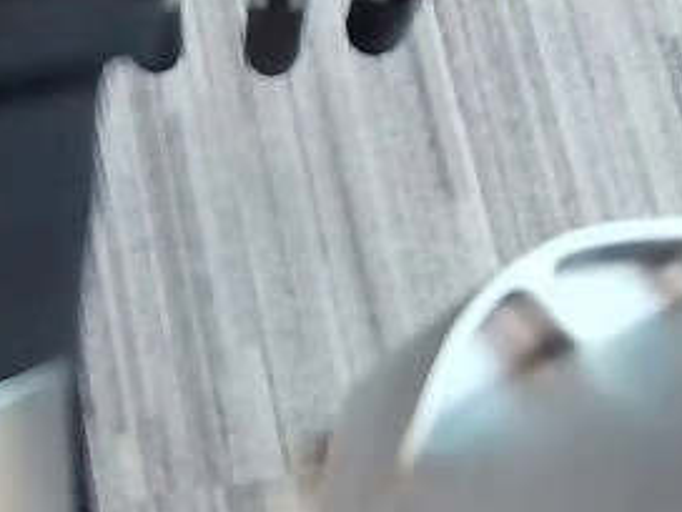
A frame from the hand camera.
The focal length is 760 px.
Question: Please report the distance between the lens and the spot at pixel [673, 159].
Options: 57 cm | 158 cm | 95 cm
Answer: 57 cm

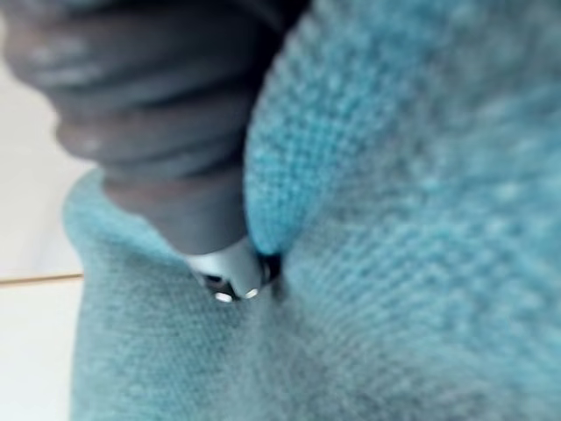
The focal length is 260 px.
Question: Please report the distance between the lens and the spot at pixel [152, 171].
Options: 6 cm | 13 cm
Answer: 6 cm

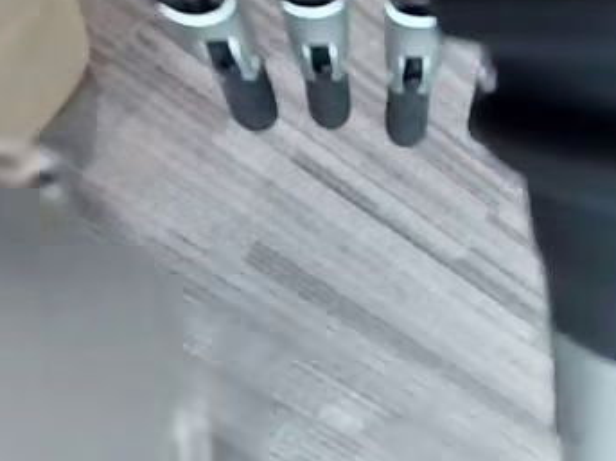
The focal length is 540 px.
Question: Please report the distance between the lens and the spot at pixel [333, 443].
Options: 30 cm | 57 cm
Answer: 57 cm

